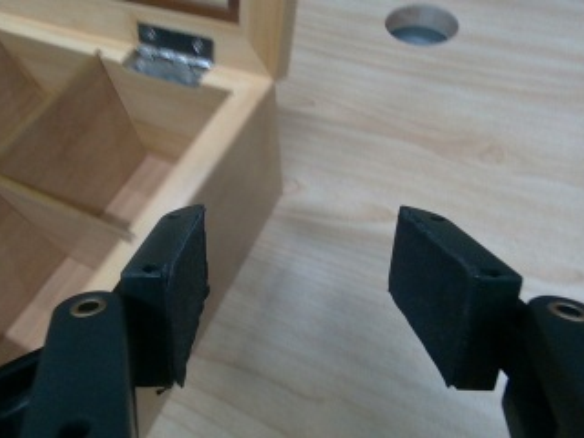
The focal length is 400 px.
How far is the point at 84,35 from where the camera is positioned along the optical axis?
17.2 centimetres

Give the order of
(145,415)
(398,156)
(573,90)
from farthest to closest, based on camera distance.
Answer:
(573,90), (398,156), (145,415)

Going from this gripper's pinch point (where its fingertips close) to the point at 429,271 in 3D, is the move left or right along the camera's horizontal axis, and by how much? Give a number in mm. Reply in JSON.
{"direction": "right", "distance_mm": 29}

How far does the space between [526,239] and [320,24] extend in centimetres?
20.2

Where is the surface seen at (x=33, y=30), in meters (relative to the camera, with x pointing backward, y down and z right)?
(-0.177, -0.089, -0.122)

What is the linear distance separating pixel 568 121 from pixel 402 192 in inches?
4.25

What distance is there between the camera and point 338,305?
17.9 cm

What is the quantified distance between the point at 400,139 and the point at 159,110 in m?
0.13

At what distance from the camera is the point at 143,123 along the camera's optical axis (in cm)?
19.3

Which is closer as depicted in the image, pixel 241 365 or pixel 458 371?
pixel 458 371

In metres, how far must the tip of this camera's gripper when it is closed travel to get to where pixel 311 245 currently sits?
0.08

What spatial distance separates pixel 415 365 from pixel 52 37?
0.21m

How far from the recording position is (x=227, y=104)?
0.14m

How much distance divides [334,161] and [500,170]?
8.6 centimetres

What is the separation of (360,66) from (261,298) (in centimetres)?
17.1

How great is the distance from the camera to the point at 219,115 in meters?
0.14

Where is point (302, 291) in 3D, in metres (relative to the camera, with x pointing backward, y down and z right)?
(-0.183, 0.033, 0.004)

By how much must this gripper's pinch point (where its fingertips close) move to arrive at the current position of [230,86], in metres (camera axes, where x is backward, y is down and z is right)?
(-0.037, -0.057, -0.023)

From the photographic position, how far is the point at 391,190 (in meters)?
0.21

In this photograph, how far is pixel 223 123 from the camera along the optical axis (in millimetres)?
139

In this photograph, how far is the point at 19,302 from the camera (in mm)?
169

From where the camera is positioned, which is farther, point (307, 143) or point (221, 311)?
point (307, 143)

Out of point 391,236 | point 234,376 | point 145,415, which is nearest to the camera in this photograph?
point 145,415

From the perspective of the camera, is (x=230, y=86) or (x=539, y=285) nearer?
(x=230, y=86)

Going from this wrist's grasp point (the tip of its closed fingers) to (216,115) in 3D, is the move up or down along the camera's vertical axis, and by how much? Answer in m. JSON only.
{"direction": "up", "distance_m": 0.043}

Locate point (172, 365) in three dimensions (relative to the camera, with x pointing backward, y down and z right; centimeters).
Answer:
(-7.3, 2.8, -2.2)

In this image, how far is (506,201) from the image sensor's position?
0.21m
